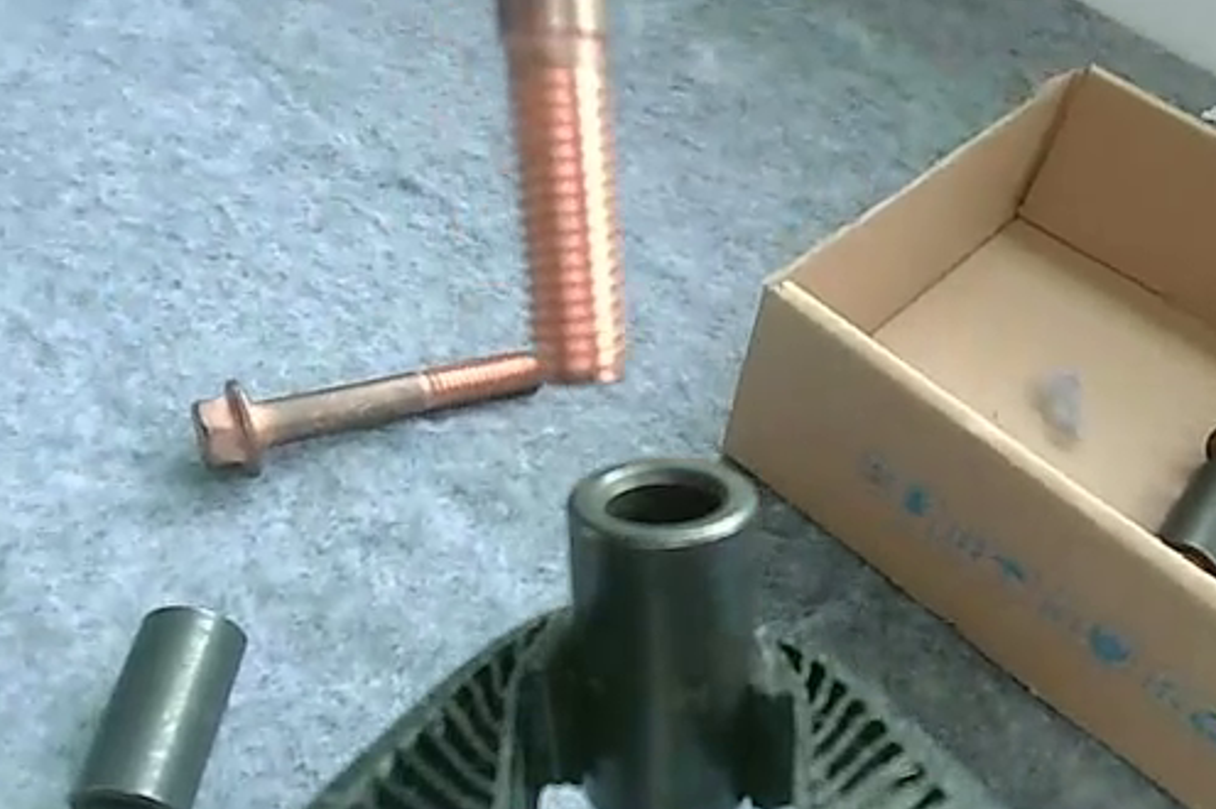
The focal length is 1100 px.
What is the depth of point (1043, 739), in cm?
22.3
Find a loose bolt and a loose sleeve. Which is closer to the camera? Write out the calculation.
Loose bolt: at (359, 410), depth ≈ 23.7 cm
Loose sleeve: at (158, 717), depth ≈ 18.0 cm
Compare the depths: 18.0 < 23.7
Closer to the camera: loose sleeve
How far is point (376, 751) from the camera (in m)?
0.10
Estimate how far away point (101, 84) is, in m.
0.30
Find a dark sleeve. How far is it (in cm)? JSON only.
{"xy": [660, 611], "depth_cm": 10.0}
